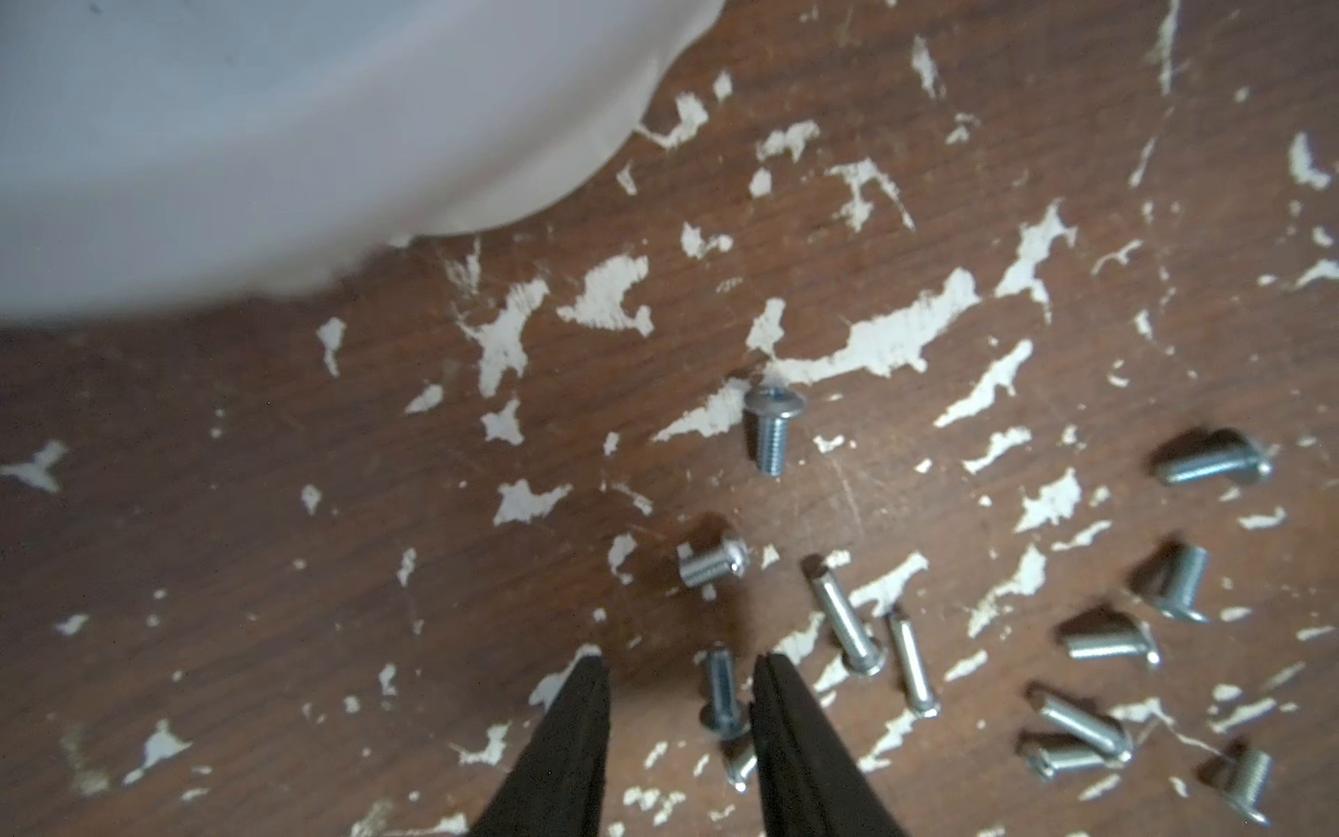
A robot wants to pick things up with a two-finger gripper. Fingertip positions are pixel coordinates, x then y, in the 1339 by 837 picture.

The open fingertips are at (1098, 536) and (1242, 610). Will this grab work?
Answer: Yes

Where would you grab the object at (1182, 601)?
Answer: [[1133, 559], [1207, 592]]

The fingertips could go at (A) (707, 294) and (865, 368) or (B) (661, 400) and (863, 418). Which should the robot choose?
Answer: B

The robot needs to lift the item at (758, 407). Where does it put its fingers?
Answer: [[681, 386], [844, 433]]

